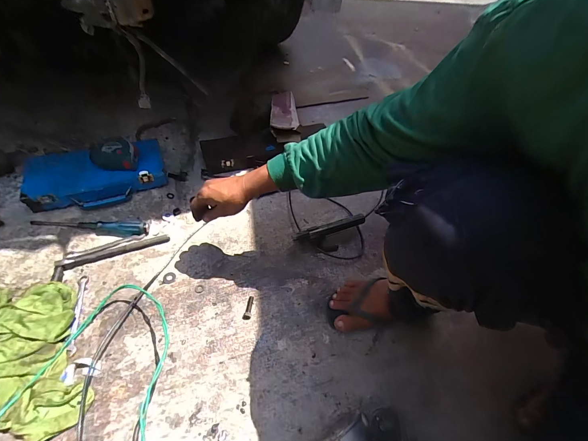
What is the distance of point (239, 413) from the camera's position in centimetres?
48.7

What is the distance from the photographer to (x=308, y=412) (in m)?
0.496

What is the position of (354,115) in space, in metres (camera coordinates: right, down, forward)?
(0.089, -0.156, 0.408)

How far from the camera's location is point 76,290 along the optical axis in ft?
1.933

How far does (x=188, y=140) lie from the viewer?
0.953 m

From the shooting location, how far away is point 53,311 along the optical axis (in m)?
0.527

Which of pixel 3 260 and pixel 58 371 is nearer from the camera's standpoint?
pixel 58 371

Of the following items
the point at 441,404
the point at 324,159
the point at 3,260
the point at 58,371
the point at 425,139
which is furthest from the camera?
the point at 3,260

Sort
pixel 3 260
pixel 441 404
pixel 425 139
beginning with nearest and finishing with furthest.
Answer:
pixel 425 139, pixel 441 404, pixel 3 260

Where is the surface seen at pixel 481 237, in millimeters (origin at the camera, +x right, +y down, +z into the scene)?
(166, 15, 247)

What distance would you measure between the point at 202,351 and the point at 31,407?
26.7 centimetres

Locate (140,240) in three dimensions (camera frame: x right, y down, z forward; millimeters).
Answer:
(-379, 49, 680)

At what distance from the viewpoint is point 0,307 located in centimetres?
51.9

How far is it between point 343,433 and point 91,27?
811mm

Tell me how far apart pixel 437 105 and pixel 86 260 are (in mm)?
747

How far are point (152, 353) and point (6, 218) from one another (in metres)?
0.503

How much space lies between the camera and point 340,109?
4.025 feet

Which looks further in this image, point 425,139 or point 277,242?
point 277,242

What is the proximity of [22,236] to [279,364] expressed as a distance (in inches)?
25.52

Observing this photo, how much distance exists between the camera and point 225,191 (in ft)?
1.638

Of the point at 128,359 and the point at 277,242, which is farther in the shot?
the point at 277,242

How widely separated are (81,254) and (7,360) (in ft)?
0.765

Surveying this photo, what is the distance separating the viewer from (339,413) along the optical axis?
497 mm
